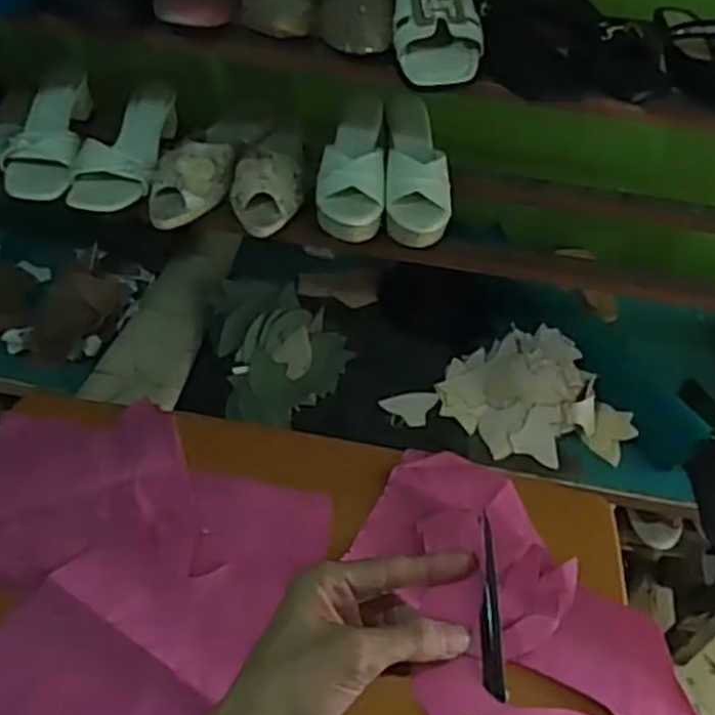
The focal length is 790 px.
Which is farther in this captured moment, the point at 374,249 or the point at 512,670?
the point at 374,249

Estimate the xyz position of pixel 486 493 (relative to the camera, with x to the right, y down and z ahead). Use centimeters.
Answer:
(15.1, 15.9, 92.6)

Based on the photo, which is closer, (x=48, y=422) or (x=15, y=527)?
(x=15, y=527)

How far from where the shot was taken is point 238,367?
1.111m

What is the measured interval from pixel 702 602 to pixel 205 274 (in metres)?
1.033

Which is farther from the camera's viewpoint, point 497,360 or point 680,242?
point 680,242

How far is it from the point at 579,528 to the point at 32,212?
107.3 cm

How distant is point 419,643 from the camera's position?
15.73 inches

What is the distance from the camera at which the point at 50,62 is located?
1136 mm

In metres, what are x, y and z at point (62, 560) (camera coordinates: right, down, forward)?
(-0.305, 0.210, 0.817)

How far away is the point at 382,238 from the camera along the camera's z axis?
987mm

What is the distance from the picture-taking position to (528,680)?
79.2cm

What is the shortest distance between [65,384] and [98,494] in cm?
30.4

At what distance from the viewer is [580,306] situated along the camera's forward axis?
125.1 cm

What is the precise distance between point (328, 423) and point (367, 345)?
5.72 inches

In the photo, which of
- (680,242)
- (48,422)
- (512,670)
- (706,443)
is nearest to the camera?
(512,670)

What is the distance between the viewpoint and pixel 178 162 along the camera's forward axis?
37.92 inches

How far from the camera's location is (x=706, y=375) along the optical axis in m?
1.201

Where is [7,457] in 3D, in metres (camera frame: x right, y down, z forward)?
(-0.394, 0.112, 0.889)

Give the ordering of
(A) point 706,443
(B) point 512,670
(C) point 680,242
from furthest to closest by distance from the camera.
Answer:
(C) point 680,242, (A) point 706,443, (B) point 512,670

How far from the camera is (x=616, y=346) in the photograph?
1.220m

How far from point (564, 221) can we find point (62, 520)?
0.962 m

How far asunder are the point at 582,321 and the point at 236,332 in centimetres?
54.4
